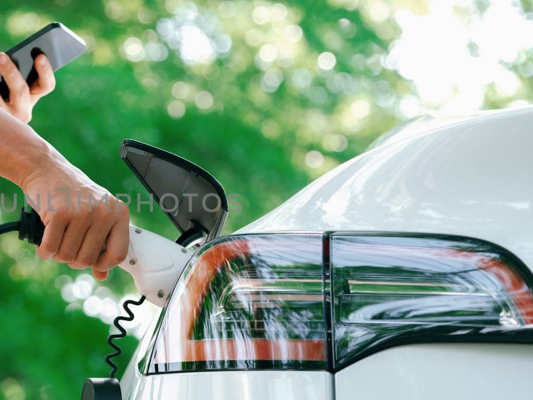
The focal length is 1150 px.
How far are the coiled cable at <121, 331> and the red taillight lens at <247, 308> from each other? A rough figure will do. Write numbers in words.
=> Eleven inches
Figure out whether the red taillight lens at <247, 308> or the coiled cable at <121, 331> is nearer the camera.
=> The red taillight lens
